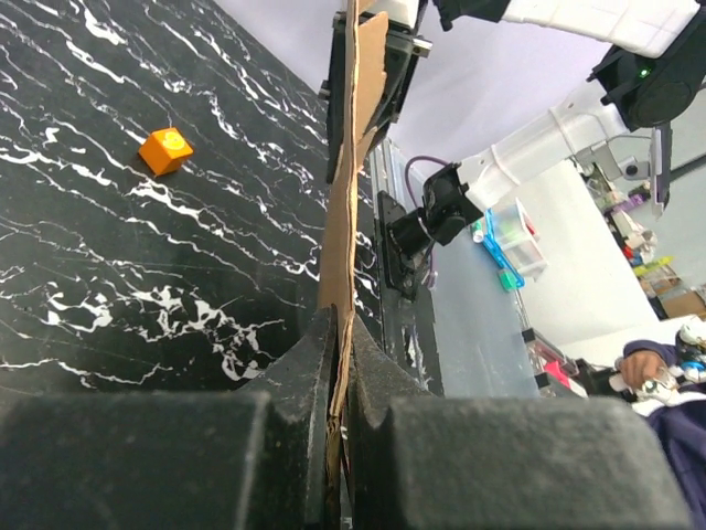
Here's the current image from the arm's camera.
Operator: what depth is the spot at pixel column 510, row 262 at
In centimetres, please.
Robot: around 105.8 centimetres
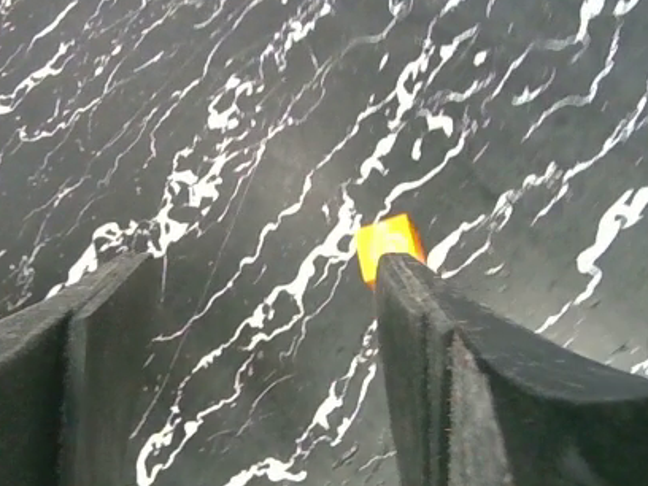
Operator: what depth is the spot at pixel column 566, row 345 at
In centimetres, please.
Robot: around 29.7 centimetres
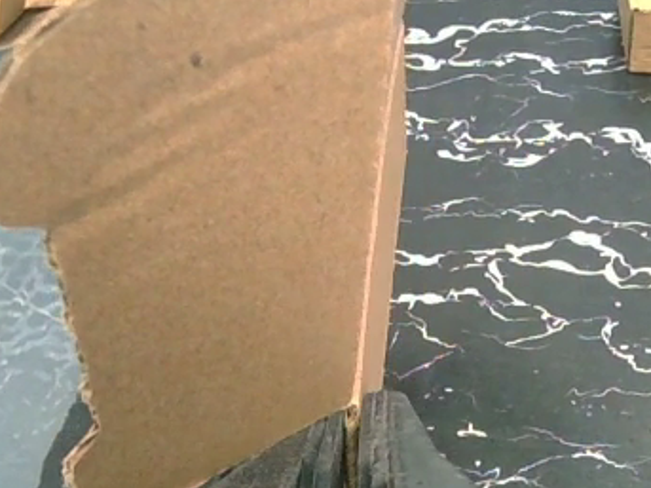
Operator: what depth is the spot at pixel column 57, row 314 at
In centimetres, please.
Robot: around 55.3 centimetres
